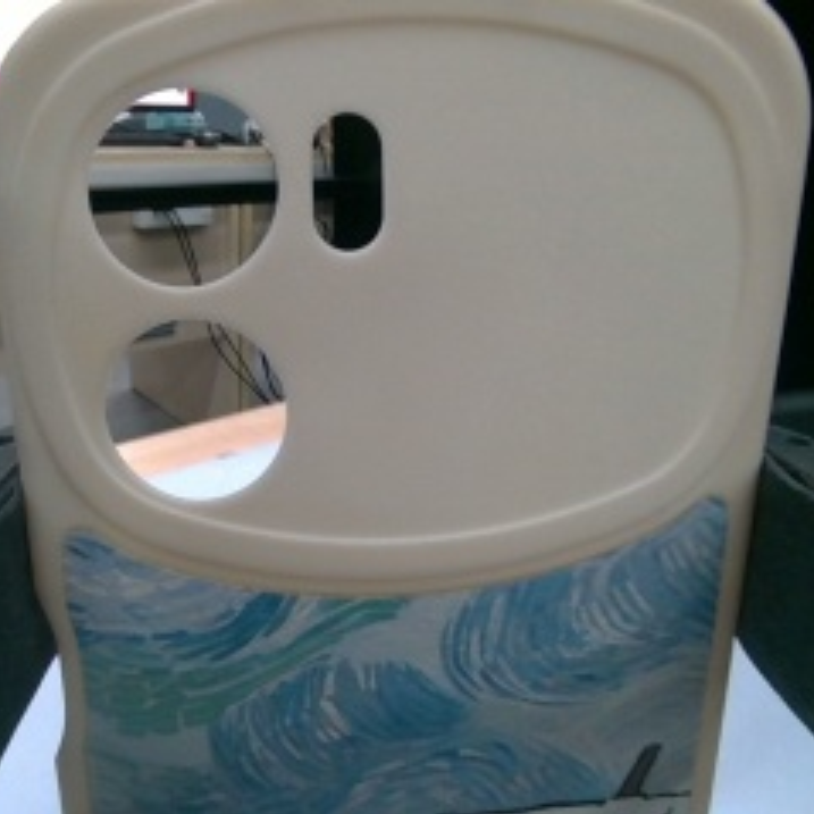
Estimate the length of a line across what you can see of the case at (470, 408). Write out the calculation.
Actual size ~ 7.6 cm
Edges: (18, 408), (768, 408)
Apparent size = 768 - 18 = 750 px
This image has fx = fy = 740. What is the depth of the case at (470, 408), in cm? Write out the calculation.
Depth = focal length * actual size / apparent size = 740 * 7.6 / 750 = 7.5 cm
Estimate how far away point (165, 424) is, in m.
2.048
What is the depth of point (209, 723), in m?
0.079
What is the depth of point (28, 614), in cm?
8.1
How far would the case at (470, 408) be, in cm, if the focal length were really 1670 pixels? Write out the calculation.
Depth = focal length * actual size / apparent size = 1670 * 7.6 / 750 = 16.9 cm
